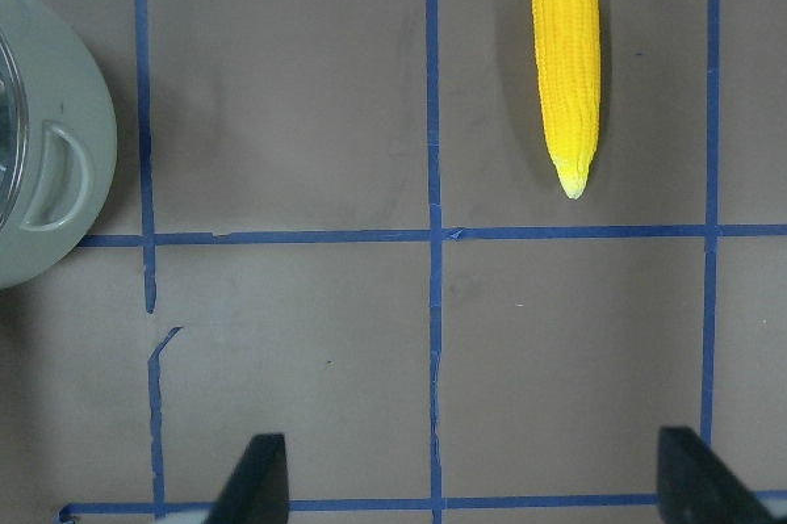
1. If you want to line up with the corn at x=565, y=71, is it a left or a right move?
right
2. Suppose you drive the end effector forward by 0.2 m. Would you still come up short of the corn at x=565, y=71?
Yes.
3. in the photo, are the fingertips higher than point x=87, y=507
Yes.
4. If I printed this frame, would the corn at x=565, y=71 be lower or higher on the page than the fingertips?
Higher.
